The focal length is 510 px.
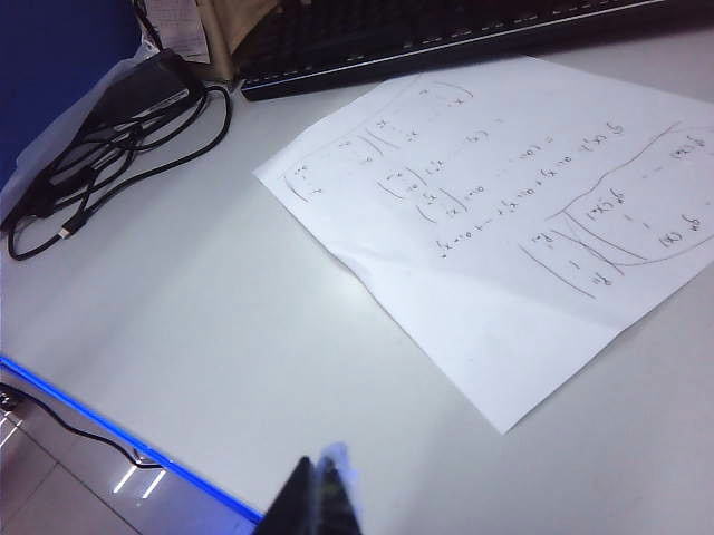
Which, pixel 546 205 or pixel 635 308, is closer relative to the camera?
pixel 635 308

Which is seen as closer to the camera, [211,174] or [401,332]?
[401,332]

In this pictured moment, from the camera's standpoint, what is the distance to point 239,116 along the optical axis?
49.2 cm

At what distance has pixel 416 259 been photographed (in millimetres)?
277

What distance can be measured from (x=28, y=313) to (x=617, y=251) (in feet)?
1.325

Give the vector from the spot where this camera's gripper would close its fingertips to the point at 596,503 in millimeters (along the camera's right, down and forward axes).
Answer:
(87, 43, 75)

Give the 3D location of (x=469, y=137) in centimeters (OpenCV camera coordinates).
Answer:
(7.0, -8.4, 33.4)

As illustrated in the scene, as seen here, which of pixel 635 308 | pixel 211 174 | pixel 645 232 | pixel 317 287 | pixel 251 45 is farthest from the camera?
pixel 251 45

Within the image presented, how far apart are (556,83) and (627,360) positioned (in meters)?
0.212

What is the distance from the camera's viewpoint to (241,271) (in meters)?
0.326

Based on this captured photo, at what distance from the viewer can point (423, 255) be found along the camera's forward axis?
0.277m

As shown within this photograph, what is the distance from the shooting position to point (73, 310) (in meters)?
0.367

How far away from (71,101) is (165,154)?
0.592ft

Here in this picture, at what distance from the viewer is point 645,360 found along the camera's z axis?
198mm

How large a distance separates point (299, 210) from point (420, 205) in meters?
0.089

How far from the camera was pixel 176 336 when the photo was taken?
0.306 metres

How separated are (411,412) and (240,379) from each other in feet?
0.319

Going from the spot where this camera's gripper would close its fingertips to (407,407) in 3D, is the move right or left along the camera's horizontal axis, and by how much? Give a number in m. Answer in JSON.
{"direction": "right", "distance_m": 0.028}

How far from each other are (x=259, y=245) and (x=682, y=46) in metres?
0.297

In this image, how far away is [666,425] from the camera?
0.589 ft

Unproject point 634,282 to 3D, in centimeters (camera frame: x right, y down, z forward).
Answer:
(11.8, 0.7, 22.1)

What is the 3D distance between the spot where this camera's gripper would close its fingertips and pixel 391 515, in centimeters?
11.3

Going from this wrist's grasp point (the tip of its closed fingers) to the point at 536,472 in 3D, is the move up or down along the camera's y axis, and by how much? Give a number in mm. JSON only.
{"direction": "down", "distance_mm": 37}

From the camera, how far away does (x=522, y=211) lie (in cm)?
27.3

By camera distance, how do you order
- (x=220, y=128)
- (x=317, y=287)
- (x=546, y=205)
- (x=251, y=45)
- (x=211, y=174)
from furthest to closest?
(x=251, y=45), (x=220, y=128), (x=211, y=174), (x=317, y=287), (x=546, y=205)

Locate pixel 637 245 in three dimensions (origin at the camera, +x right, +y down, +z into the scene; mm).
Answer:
(125, -9, 233)

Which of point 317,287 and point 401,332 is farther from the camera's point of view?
point 317,287
